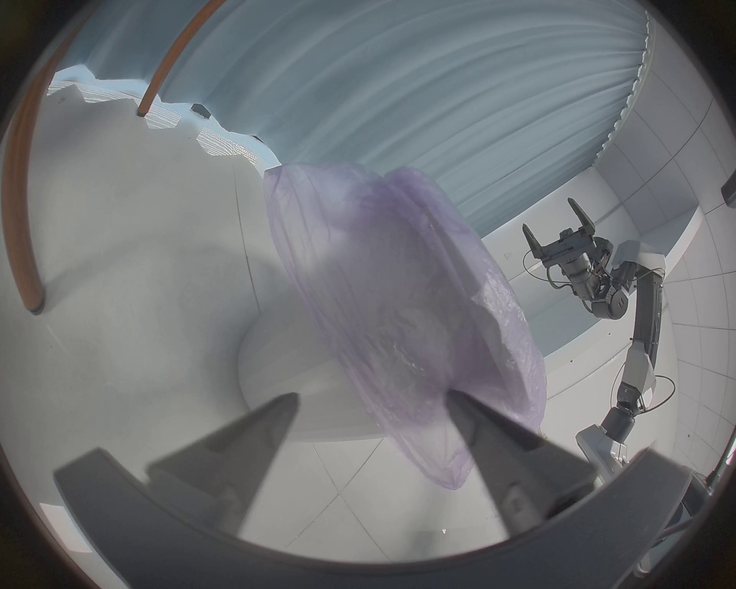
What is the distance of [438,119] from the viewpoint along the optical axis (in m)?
0.584

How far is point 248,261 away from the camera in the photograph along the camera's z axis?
0.957 ft

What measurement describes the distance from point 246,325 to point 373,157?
73.9 cm

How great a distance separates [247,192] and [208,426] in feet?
1.440

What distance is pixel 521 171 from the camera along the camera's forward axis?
106.9cm

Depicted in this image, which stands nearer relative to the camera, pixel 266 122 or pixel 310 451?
pixel 310 451

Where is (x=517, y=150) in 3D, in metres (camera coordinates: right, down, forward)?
(0.902, -0.868, 0.854)

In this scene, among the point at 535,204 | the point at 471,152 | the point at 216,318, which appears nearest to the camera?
the point at 216,318

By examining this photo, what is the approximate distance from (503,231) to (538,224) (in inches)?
17.25

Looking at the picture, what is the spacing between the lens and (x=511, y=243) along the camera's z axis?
1929 mm

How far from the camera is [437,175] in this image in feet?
2.921

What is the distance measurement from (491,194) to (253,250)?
1.593 m

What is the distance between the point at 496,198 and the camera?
131.8cm

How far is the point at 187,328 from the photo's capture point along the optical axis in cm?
17.2

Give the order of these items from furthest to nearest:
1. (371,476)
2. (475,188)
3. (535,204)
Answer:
(535,204) → (475,188) → (371,476)

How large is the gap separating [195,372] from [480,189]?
1.564 meters

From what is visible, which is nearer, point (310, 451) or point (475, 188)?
point (310, 451)

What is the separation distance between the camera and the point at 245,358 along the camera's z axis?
189 mm

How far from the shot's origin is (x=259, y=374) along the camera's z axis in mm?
168

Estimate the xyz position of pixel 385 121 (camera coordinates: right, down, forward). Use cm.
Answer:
(6.3, -60.4, 55.7)

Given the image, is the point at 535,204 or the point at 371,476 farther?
the point at 535,204

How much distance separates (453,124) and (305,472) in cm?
111.5

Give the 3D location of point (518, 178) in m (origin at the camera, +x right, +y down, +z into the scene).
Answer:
(1.136, -0.874, 1.142)
